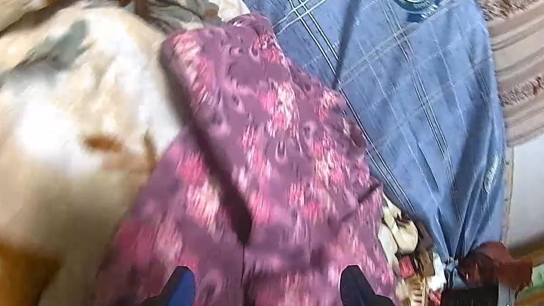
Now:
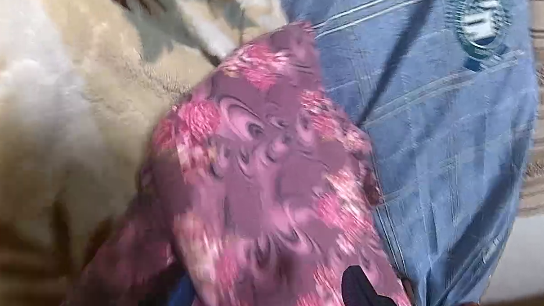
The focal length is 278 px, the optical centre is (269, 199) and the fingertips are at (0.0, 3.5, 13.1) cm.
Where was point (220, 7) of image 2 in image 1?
[210, 23]
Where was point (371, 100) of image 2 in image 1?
[338, 66]
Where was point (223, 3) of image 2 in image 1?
[211, 20]
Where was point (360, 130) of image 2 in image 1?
[334, 91]
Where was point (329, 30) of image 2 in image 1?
[291, 22]
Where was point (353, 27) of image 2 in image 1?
[309, 14]
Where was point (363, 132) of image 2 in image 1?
[338, 92]
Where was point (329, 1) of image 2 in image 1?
[285, 0]
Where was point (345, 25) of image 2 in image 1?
[302, 15]
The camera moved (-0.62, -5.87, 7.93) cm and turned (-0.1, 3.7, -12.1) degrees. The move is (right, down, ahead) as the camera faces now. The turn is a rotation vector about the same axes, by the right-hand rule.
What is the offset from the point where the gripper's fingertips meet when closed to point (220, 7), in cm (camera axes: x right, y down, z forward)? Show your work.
Same point in image 1: (210, 23)
Lens distortion: large, but it mostly cancels out here
Corrected for the turn = (210, 23) rotated by (0.1, -3.7, 12.1) degrees = (230, 10)
Parallax in x = 230 - 220 = 10 px
Pixels from centre = 230 - 269 = -39 px
Depth = (focal length * move right - pixels from centre * move ahead) / parallax = (278 * (-0.62) - (-39) * 7.93) / 10 = (-172.36 - (-309.27)) / 10 = 136.91 / 10 = 13.7 cm
Right of the camera ≈ -2.9 cm
Down from the camera ≈ -11.6 cm
From the fingertips = (right, down, depth) - fingertips = (-2.9, -11.6, 13.7) - (0.0, 3.5, 13.1) = (-2.9, -15.1, 0.6) cm
Between the fingers? no
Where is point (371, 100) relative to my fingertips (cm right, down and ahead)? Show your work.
Same point in image 1: (338, 66)
Lens distortion: too large to triangulate
Depth by eye ≈ 31.0 cm
Right of the camera ≈ 12.6 cm
Down from the camera ≈ -12.1 cm
From the fingertips = (right, down, depth) - fingertips = (12.6, -12.1, 31.0) - (0.0, 3.5, 13.1) = (12.6, -15.6, 17.9) cm
Between the fingers? no
